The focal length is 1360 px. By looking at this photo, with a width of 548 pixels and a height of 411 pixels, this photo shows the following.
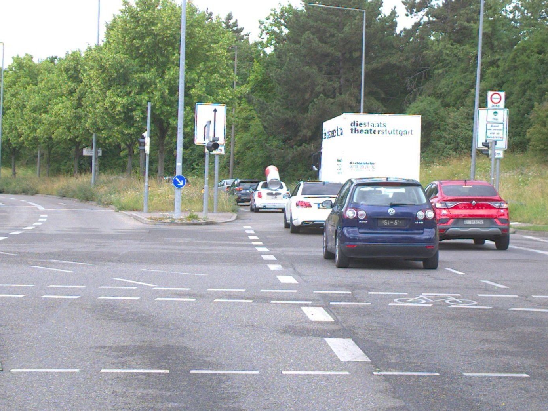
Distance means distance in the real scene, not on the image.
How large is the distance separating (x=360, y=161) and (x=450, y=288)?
2544 centimetres

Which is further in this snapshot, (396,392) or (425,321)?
(425,321)

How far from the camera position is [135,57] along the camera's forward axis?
60885 millimetres

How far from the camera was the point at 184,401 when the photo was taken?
9045 millimetres

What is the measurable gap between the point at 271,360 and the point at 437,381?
5.24ft

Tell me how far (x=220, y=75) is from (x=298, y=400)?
53.4m

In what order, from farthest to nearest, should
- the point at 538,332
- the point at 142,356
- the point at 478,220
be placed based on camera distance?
the point at 478,220, the point at 538,332, the point at 142,356

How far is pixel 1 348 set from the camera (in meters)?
11.5

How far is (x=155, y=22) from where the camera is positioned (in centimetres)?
6217

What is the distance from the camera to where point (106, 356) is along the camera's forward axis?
436 inches

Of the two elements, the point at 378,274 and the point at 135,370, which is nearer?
the point at 135,370

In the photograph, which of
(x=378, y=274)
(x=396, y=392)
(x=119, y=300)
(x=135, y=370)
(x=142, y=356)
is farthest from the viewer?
(x=378, y=274)

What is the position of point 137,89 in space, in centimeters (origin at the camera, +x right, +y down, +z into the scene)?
(-619, -521, 6124)

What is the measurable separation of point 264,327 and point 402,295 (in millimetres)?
4487

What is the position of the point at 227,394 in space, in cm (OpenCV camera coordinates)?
(-33, 131, 944)

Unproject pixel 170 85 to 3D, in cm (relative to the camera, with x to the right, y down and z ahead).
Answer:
(-462, -534, 6065)

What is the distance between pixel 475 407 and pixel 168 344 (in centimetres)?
366

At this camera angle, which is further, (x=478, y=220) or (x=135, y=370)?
(x=478, y=220)

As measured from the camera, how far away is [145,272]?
21.4 meters

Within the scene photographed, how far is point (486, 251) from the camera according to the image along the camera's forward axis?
29.6 meters

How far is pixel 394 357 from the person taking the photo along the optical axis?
444 inches

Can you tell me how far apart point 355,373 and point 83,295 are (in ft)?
22.5

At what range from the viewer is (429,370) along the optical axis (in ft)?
34.6
